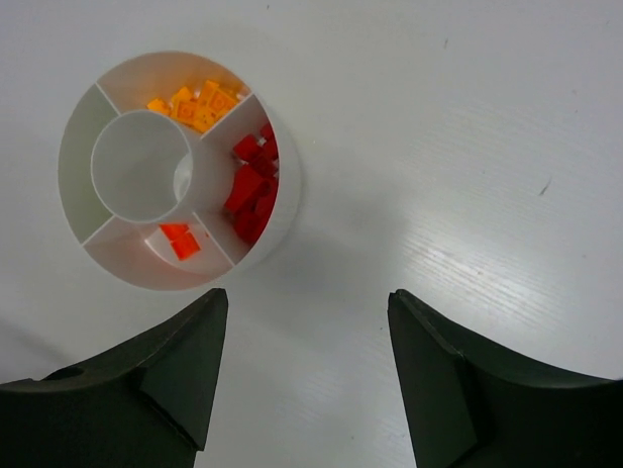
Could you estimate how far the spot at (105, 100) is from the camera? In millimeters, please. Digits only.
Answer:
261
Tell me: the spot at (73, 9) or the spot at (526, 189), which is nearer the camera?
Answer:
spot at (526, 189)
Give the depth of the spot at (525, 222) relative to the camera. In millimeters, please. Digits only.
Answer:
296
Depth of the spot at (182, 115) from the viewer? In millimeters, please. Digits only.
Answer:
287
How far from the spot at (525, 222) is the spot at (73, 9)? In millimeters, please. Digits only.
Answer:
420
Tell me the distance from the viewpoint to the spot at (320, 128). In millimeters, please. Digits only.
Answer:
319
